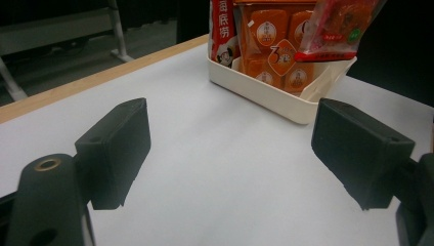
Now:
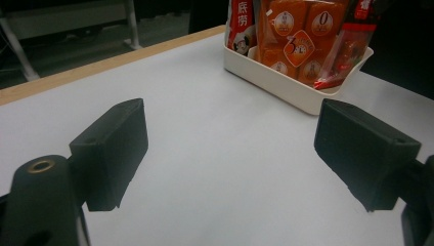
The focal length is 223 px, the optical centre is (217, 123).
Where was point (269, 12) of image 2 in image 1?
[251, 23]
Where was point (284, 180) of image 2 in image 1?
[273, 197]
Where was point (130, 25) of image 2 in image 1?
[116, 35]
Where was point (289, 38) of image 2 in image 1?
[272, 48]
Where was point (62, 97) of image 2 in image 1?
[41, 121]
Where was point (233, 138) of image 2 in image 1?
[221, 155]
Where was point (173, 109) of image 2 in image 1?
[158, 126]
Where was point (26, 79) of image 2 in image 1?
[10, 95]
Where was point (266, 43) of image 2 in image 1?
[250, 54]
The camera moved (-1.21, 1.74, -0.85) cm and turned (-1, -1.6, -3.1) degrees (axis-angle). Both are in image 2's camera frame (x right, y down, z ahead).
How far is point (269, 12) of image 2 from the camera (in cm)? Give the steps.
Match in image 1: (251, 23)
Lens distortion: small
Corrected for the turn = (251, 23) rotated by (1, 1.6, 3.1) degrees = (263, 20)
Disparity in y = 20 − 12 = 8 px, too small to triangulate
Depth ≈ 35.0 cm
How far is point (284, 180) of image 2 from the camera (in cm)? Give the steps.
Match in image 1: (273, 197)
Lens distortion: small
Corrected for the turn = (273, 197) rotated by (1, 1.6, 3.1) degrees = (275, 196)
Disparity in y = 196 − 180 = 16 px
Pixels from centre = 196 − 123 = 73 px
Depth = (focal length × move down − pixels from centre × move ahead) / disparity = (223 × 1.74 − 73 × (-0.85)) / 16 = (388.02 − (-62.05)) / 16 = 450.07 / 16 = 28.1 cm
